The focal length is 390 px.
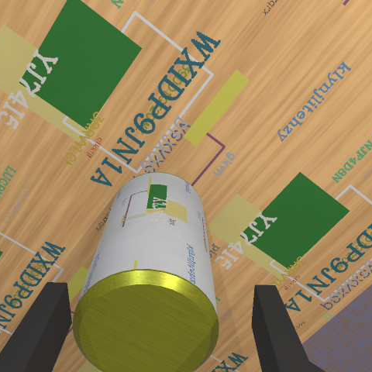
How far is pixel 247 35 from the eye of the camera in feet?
0.774

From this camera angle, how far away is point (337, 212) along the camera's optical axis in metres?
0.285

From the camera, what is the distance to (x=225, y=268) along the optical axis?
302 millimetres

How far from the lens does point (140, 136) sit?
0.852 ft

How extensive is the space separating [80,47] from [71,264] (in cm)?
16.1

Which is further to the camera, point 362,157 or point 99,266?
point 362,157

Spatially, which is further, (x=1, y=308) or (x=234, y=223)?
(x=1, y=308)

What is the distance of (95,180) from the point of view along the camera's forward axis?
0.891 ft

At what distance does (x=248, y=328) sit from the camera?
32.7 centimetres

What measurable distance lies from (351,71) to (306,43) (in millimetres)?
35

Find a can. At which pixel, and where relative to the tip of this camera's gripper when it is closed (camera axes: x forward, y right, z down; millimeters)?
(150, 283), offset (-2, -4, -9)

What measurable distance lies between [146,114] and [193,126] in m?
0.032

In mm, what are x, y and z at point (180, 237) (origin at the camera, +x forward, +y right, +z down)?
(193, -3, 26)

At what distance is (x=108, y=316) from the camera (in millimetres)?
165

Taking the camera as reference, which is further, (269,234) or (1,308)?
(1,308)

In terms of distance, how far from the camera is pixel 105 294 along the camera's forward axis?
160 millimetres

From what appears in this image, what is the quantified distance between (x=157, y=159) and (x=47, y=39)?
0.102 meters

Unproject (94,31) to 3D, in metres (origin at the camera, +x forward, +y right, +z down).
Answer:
(0.233, -0.056, -0.094)
